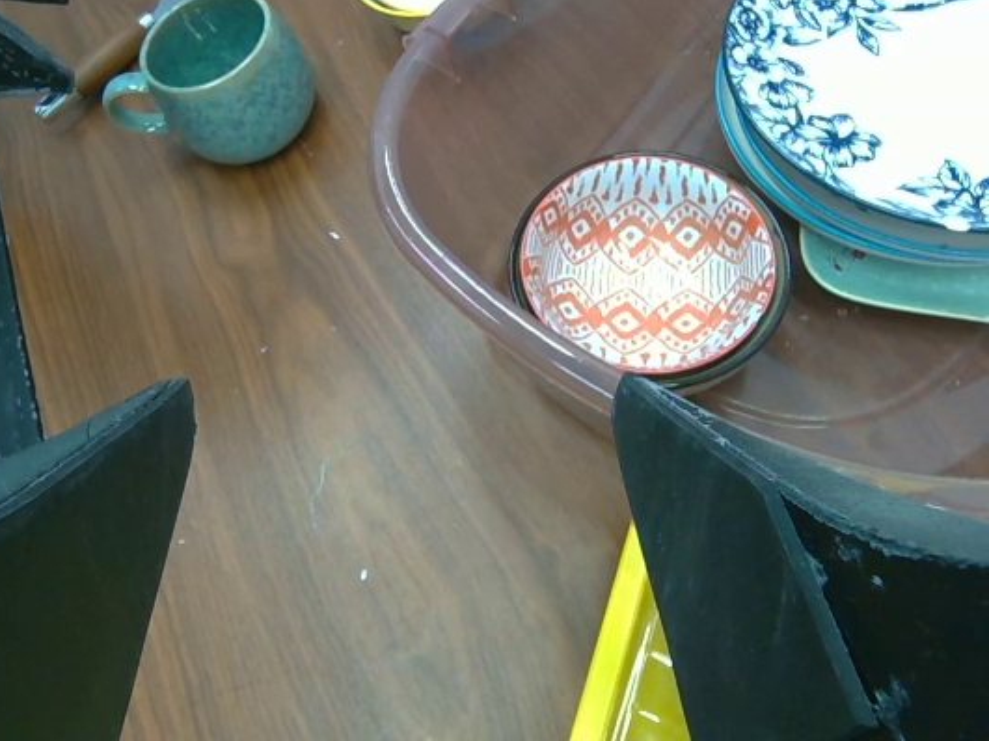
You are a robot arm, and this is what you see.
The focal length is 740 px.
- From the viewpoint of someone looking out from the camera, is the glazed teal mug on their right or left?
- Left.
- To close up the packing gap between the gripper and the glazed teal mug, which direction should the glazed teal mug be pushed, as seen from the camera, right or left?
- Right.
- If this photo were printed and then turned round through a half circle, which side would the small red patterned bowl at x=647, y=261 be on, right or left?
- Left.
